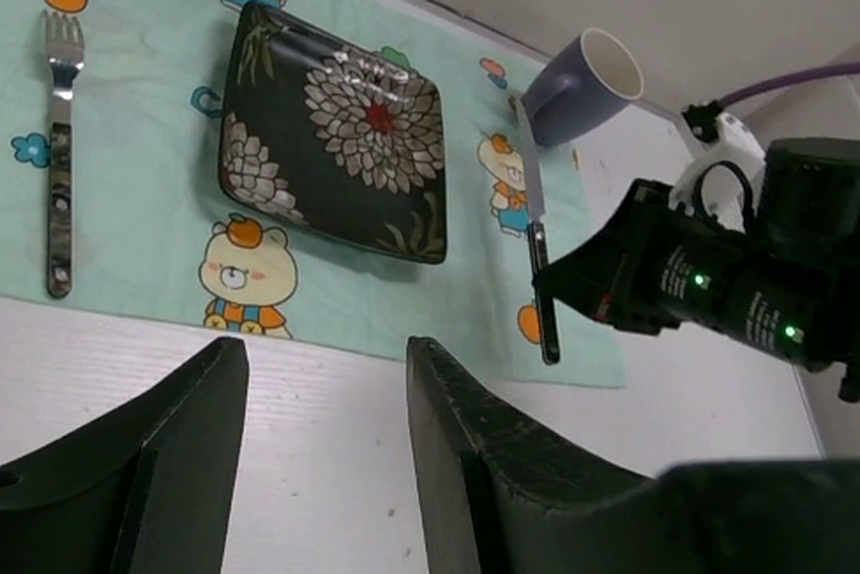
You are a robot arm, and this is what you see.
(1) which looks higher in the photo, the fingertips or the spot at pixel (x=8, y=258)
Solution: The spot at pixel (x=8, y=258) is higher in the photo.
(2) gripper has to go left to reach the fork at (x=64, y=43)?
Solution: Yes.
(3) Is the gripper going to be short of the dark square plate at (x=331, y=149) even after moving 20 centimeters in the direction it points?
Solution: Yes.
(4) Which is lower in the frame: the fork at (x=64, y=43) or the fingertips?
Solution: In the frame, the fingertips appear lower than the fork at (x=64, y=43).
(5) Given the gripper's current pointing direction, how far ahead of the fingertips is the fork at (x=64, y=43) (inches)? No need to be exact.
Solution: That'd be 13 inches.
